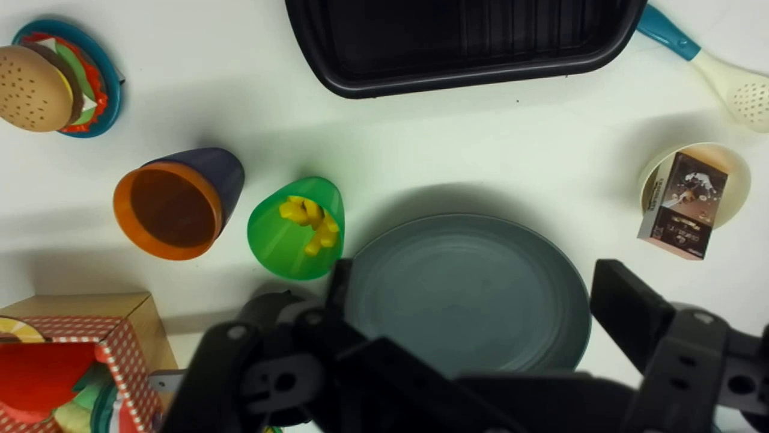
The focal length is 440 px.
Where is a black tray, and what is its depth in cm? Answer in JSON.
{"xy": [480, 60], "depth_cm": 34.7}
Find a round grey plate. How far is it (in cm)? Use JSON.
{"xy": [468, 294], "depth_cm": 44.7}
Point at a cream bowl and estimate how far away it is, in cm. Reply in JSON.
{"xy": [732, 175], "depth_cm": 35.4}
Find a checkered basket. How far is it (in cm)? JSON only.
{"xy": [129, 361], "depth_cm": 41.6}
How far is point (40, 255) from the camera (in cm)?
47.5
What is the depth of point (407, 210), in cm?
41.8
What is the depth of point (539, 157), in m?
0.387
